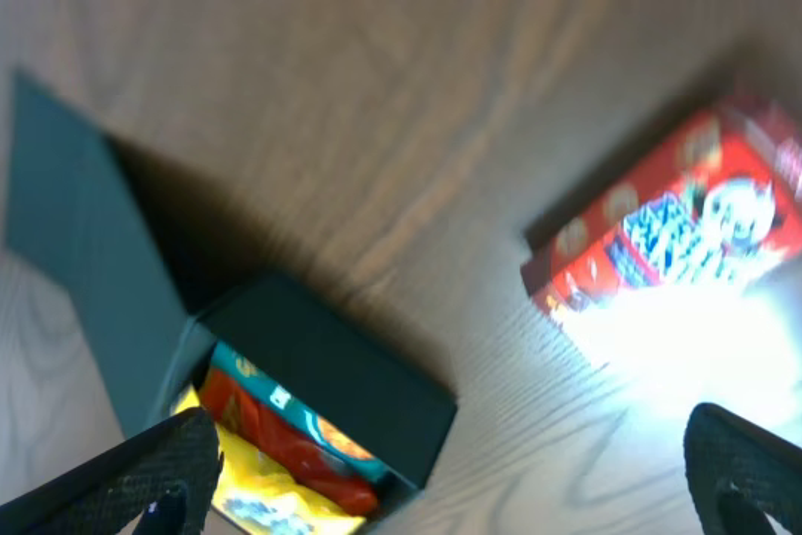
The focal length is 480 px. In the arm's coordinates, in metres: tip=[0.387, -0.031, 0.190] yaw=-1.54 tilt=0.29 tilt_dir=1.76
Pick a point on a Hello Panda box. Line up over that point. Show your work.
Hello Panda box: at (734, 195)
Where the gripper would land: (551, 168)
Gap right in the picture ≈ 0.082 m
Gap up in the picture ≈ 0.005 m (measured in the arm's xy plane; from this camera angle, the point appears below the landing spot)
Picture right, in the arm's axes = (cos(yaw), sin(yaw)) = (cos(-1.54), sin(-1.54)) = (0.031, -1.000)
Picture up, in the arm's axes = (-sin(yaw), cos(yaw)) = (1.000, 0.031)
Move = gap right · picture right + gap up · picture up = 0.082 · (0.031, -1.000) + 0.005 · (1.000, 0.031) = (0.008, -0.082) m
Target = tip + move = (0.387, -0.031) + (0.008, -0.082) = (0.395, -0.113) m
Distance to move = √(0.008² + (-0.082)²) = 0.082 m
Lined up already (within 0.02 m)? 0.082 ≥ 0.02, so no
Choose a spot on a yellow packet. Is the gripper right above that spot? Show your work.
Yellow packet: at (272, 506)
Where the gripper would land: (551, 168)
Gap right in the picture ≈ -0.171 m
Gap up in the picture ≈ -0.247 m
Picture right, in the arm's axes = (cos(yaw), sin(yaw)) = (cos(-1.54), sin(-1.54)) = (0.031, -1.000)
Picture up, in the arm's axes = (-sin(yaw), cos(yaw)) = (1.000, 0.031)
Move = gap right · picture right + gap up · picture up = -0.171 · (0.031, -1.000) + (-0.247) · (1.000, 0.031) = (-0.252, 0.163) m
Target = tip + move = (0.387, -0.031) + (-0.252, 0.163) = (0.135, 0.132) m
Distance to move = √((-0.252)² + 0.163²) = 0.300 m
Lined up (within 0.02 m)? 0.300 ≥ 0.02, so no
